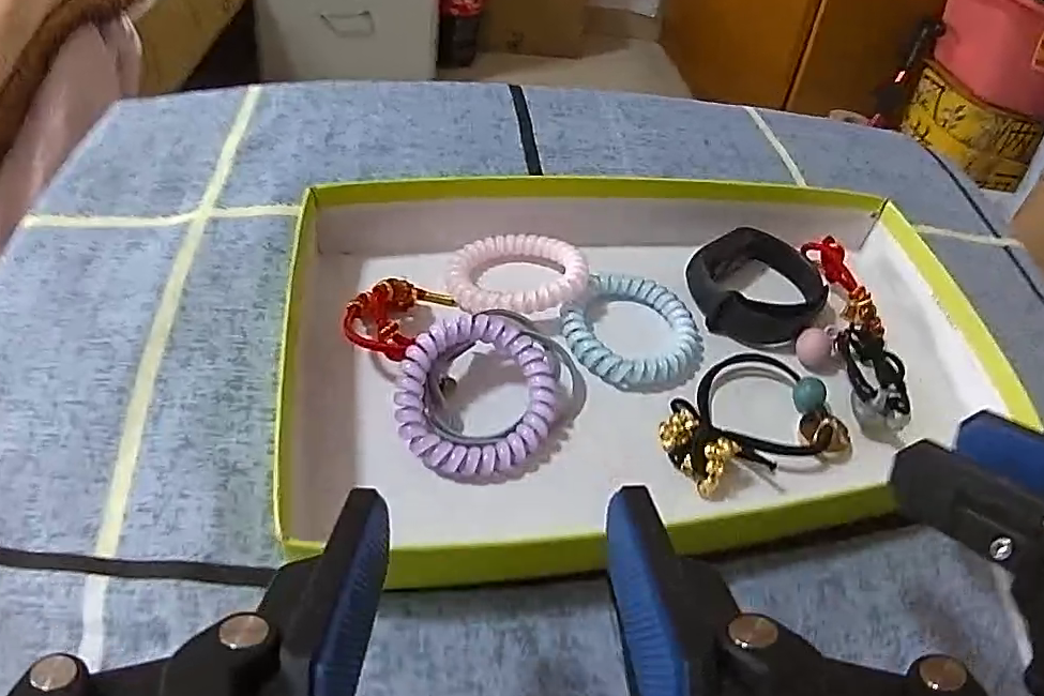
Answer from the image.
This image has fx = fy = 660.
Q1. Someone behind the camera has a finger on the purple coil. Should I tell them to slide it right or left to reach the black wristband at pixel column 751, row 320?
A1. Right.

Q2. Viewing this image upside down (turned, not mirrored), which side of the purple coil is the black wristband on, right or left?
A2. Left.

